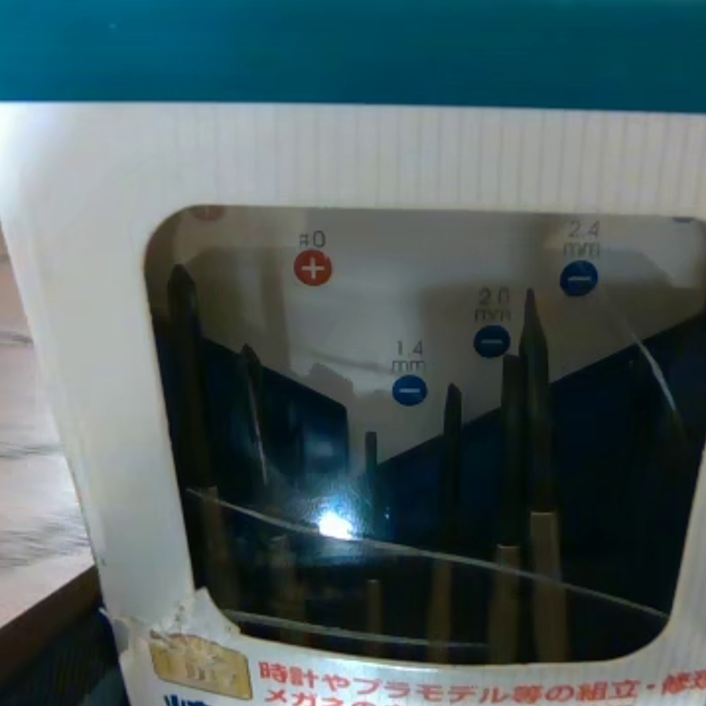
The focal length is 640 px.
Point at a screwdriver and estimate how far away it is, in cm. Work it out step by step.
Location: (180, 292)
Edges: (171, 273), (219, 605)
Span in pixels = √((219 − 171)² + (605 − 273)²) = 335 px
Actual span ≈ 3.6 cm
Distance = focal length × actual span / span in pixels = 640 × 3.6 / 335 = 6.9 cm
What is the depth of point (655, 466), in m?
0.07
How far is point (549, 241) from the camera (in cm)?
6.6
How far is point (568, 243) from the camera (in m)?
0.07
